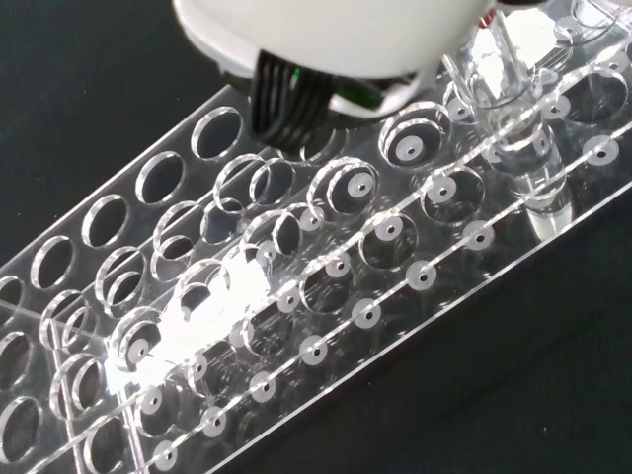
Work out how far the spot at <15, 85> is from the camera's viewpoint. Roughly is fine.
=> 41 cm
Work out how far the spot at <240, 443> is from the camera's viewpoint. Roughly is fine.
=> 22 cm
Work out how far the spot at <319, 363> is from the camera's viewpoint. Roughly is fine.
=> 22 cm
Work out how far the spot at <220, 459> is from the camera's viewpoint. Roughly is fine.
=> 22 cm
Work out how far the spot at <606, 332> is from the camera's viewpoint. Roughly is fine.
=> 18 cm
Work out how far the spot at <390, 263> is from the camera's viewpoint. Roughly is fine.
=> 22 cm
